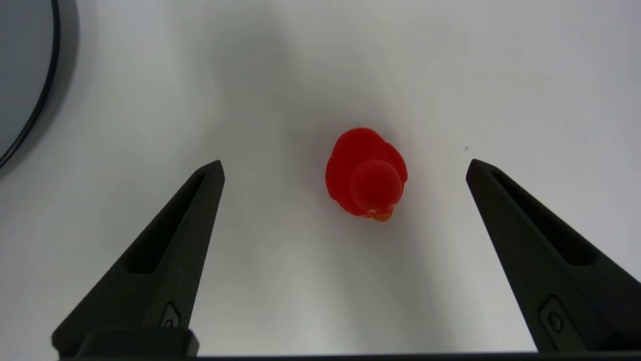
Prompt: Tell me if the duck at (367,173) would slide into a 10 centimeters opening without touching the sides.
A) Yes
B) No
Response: A)

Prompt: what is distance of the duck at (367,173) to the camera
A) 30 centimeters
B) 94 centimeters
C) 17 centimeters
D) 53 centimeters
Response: C)

